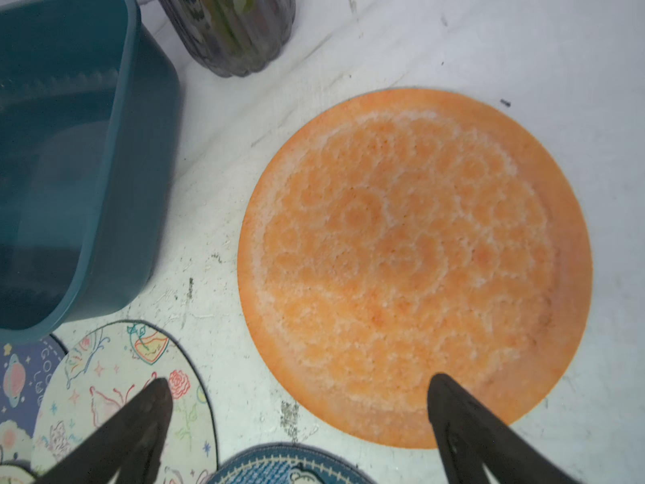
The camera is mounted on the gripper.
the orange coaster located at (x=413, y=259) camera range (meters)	0.183
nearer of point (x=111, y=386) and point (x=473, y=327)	point (x=473, y=327)
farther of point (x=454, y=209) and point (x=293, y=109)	point (x=293, y=109)
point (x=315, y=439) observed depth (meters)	0.180
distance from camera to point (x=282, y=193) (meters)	0.207
